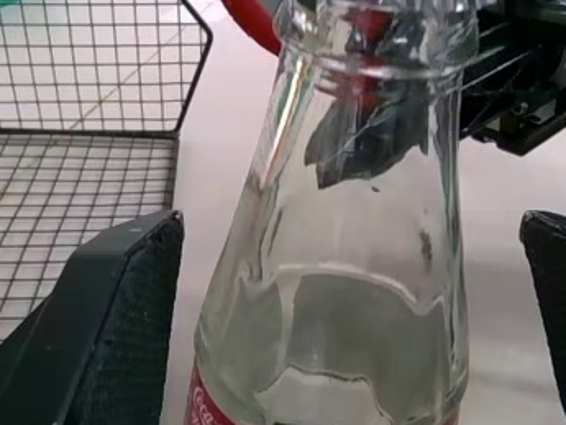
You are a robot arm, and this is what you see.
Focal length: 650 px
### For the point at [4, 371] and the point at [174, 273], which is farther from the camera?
point at [174, 273]

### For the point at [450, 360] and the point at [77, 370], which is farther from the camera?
point at [450, 360]

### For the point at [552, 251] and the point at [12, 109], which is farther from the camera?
point at [12, 109]

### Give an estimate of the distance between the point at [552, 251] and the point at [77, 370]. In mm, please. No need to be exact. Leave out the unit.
67

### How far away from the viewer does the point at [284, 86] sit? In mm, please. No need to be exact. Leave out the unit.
88

